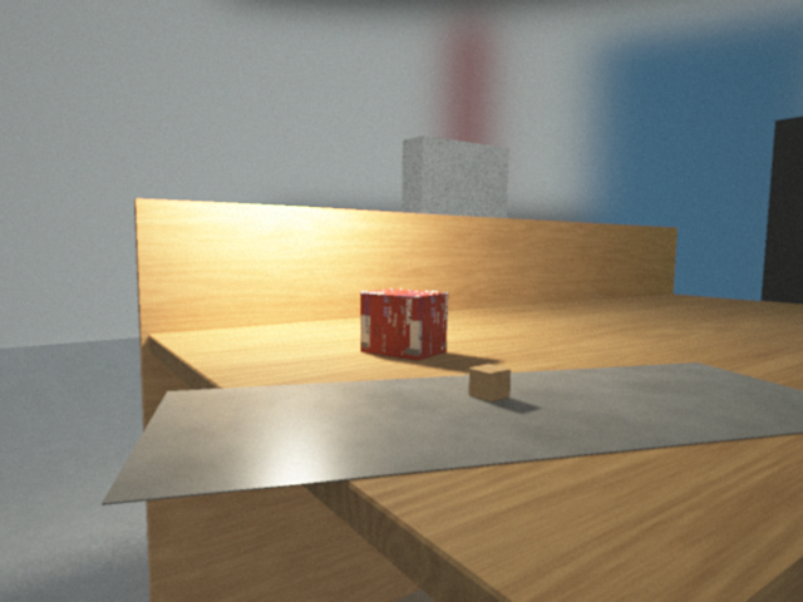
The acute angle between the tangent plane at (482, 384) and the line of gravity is 0°.
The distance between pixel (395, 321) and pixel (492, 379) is 22.3cm.
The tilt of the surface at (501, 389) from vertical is 0°.
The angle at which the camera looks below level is 6°.
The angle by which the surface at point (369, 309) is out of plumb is 0°.
